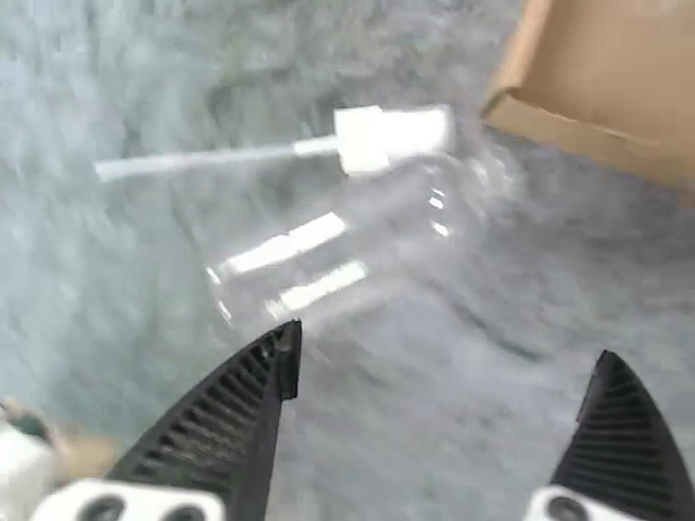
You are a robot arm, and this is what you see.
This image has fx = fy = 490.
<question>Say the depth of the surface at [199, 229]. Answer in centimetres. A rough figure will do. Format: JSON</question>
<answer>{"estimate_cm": 21}</answer>
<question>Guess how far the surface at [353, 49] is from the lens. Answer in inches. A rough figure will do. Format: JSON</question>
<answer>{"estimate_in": 8}</answer>
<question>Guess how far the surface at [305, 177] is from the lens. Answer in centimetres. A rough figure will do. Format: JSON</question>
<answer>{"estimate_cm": 20}</answer>
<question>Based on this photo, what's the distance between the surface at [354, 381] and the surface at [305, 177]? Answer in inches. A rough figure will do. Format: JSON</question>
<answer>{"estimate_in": 3}</answer>
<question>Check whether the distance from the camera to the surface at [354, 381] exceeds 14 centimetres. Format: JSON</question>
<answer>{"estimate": true}</answer>
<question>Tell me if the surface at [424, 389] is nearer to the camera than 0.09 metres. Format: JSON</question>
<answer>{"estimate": false}</answer>
